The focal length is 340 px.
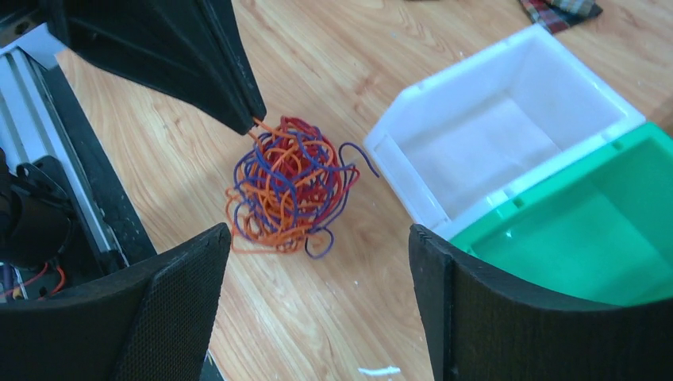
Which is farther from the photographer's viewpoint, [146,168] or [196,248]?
[146,168]

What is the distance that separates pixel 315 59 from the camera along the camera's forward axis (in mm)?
412

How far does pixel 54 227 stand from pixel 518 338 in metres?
0.396

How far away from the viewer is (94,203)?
376 millimetres

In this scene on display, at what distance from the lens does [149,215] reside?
13.95 inches

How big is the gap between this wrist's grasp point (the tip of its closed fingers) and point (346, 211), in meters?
0.186

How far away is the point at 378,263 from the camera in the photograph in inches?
12.28

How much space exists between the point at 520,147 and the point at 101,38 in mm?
346

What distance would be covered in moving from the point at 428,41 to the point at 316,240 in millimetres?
270

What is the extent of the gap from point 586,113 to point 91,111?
52.9 cm

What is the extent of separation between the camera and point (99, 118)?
1.348ft

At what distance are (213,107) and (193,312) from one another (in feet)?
0.307

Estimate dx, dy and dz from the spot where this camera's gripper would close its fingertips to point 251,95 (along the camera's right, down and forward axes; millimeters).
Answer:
(-32, -63, 10)

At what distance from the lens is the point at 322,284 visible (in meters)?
0.310

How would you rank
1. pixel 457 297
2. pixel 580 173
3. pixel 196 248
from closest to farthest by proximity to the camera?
1. pixel 457 297
2. pixel 196 248
3. pixel 580 173

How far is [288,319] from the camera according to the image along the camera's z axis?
301 millimetres

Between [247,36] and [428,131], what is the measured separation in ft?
0.866

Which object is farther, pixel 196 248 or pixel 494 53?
pixel 494 53

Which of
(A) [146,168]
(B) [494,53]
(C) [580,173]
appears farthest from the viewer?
(A) [146,168]

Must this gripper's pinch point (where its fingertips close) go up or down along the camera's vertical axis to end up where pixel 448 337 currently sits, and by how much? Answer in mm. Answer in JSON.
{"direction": "down", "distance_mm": 24}

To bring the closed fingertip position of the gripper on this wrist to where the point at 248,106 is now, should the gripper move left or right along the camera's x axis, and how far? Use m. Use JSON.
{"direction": "left", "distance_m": 0.035}

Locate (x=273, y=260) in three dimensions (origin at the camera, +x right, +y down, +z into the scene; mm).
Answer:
(-57, 68, 323)

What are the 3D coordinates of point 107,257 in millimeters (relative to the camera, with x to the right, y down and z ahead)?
(-226, 69, 338)

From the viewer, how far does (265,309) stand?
12.08 inches

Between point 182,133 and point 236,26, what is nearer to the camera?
point 236,26

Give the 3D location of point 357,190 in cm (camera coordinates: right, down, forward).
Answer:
(2.4, 0.2, 34.2)

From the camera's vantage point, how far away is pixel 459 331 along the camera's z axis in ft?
0.295
